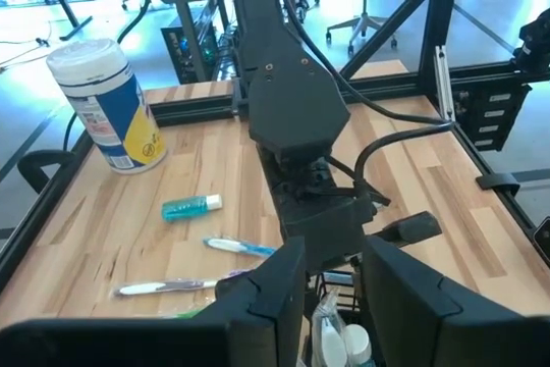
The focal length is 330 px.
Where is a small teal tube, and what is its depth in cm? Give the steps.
Location: (187, 208)
Edge pixels: (162, 213), (221, 201)
Apparent size = sqrt((221 - 162)^2 + (213 - 201)^2) = 60 px
True size: about 9.1 cm
Distance from the camera = focal length * true size / apparent size = 330 * 9.1 / 60 = 50.0 cm
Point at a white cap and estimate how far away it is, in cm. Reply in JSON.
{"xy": [355, 334], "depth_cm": 24.9}
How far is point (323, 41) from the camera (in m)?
3.006
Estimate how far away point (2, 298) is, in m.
0.438
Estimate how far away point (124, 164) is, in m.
0.588
